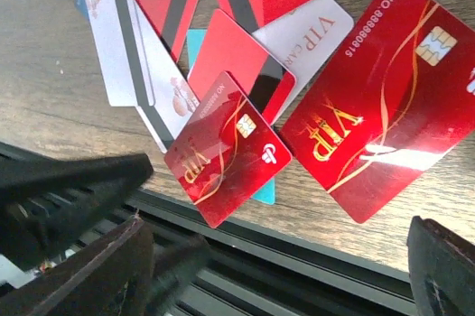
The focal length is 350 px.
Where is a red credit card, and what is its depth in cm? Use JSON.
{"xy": [414, 80], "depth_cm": 12.1}
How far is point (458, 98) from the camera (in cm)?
11.4
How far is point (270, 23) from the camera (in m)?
0.149
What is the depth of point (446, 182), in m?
0.123
